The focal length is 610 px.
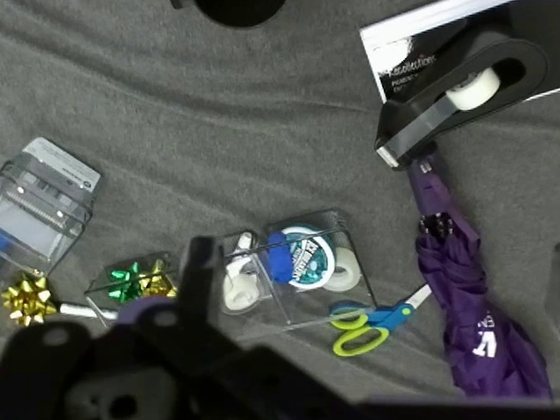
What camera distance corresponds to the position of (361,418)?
0.08 m

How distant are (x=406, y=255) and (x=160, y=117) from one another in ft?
1.10

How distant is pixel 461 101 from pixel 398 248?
0.25 metres

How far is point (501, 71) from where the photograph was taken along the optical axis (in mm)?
533

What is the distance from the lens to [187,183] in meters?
0.71

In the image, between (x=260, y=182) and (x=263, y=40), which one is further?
(x=260, y=182)

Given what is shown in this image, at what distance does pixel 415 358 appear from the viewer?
2.816ft

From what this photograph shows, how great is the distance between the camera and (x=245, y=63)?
617mm

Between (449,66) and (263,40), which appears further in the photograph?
(263,40)

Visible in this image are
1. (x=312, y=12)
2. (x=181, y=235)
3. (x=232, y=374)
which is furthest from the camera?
(x=181, y=235)

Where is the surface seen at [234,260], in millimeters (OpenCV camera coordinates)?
(-56, 62, 744)

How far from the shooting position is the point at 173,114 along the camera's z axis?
2.159ft

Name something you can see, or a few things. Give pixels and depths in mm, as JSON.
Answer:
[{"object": "dispenser", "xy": [482, 52], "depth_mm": 510}, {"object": "slab", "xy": [549, 18], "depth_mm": 553}]

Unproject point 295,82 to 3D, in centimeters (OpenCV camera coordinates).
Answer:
(1.6, -13.1, 62.5)

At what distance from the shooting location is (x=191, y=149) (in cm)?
68.2

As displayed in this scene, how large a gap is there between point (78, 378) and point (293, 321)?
28.51 inches

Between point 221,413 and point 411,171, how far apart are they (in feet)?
1.88

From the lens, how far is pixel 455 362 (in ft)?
2.59
